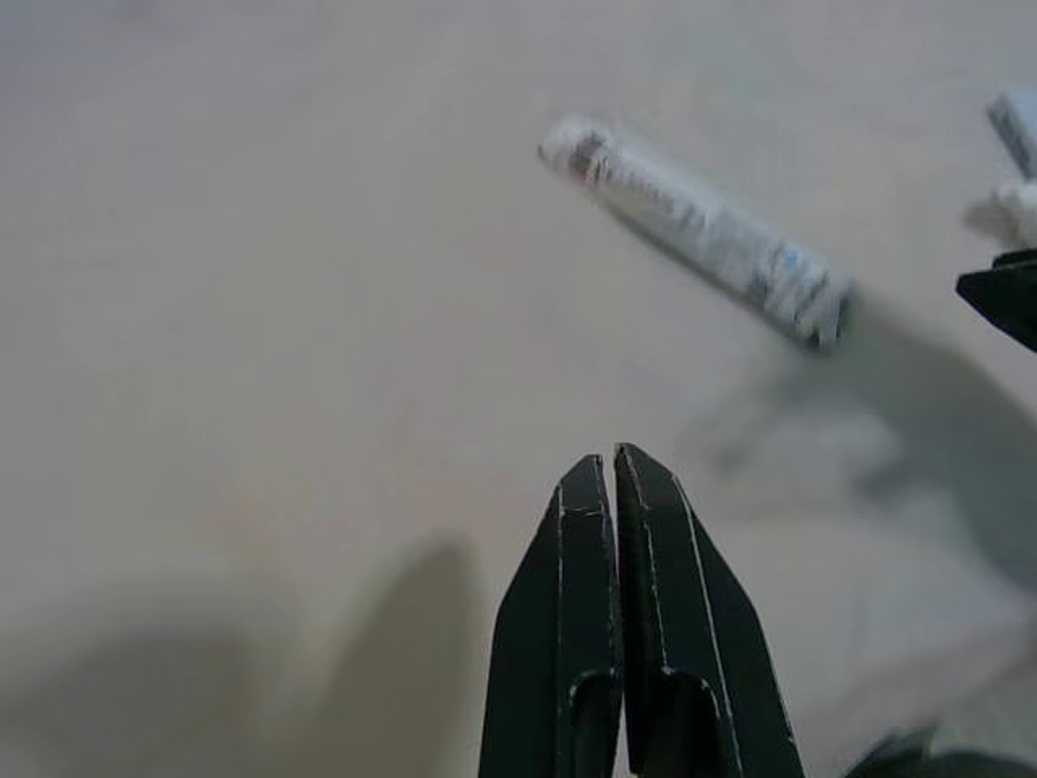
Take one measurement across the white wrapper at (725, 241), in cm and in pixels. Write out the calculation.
True span ≈ 13.5 cm
Endpoints: (558, 125), (841, 322)
Span in the image = √((841 - 558)² + (322 - 125)²) = 345 px
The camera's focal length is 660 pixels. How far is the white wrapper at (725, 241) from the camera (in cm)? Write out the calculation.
Distance = focal length × true span / span in the image = 660 × 13.5 / 345 = 25.8 cm
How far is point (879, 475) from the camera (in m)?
0.21
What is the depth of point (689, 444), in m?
0.20
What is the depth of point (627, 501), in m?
0.09
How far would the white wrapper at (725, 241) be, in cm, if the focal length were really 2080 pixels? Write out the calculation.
Distance = focal length × true span / span in the image = 2080 × 13.5 / 345 = 81.4 cm
